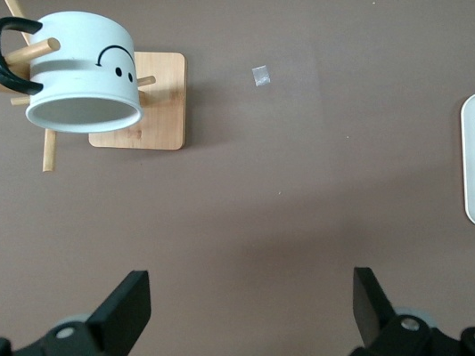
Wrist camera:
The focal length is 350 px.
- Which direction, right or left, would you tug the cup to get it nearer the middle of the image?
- Right.
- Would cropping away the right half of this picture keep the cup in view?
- Yes.
